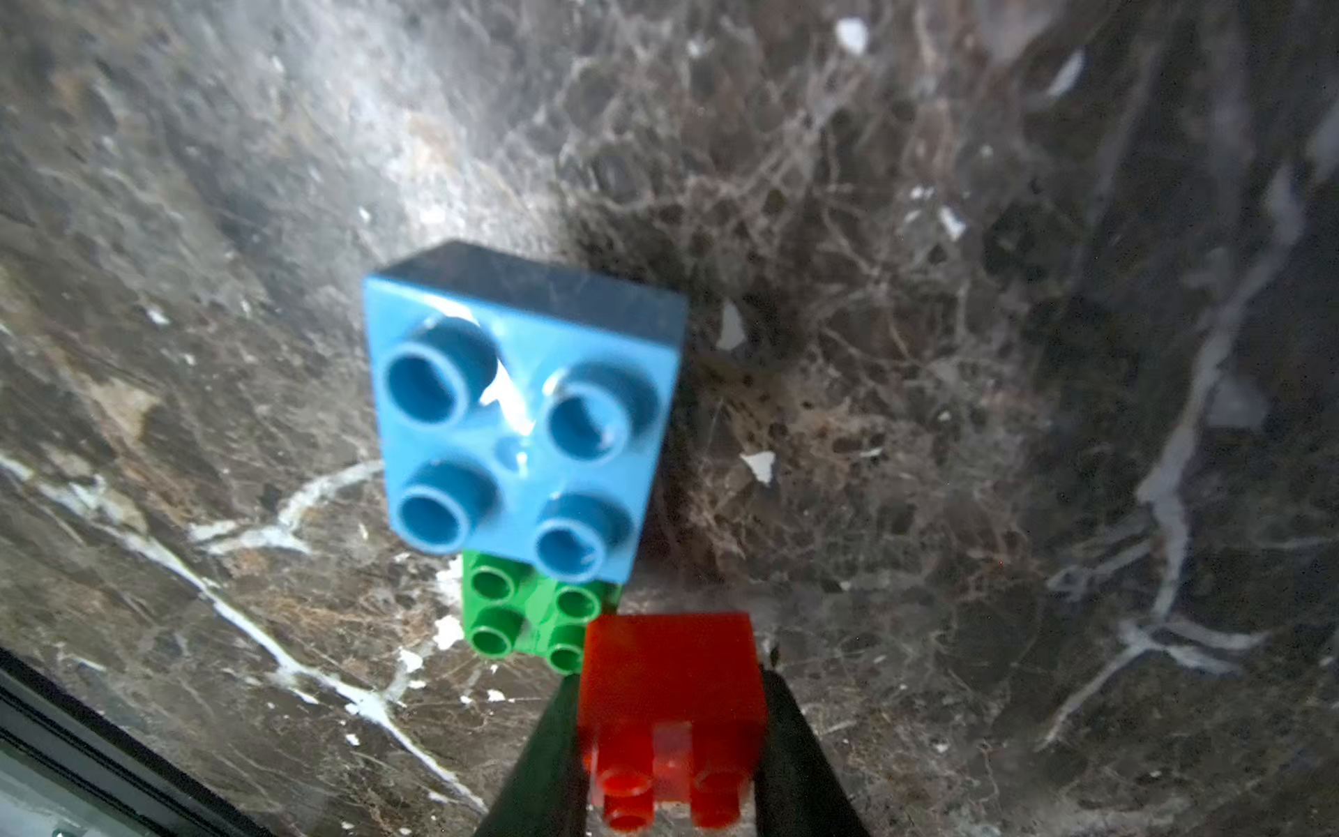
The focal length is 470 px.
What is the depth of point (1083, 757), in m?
0.14
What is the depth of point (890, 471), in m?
0.10
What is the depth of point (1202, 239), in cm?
7.2
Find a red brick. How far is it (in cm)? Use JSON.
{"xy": [670, 667], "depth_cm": 8.2}
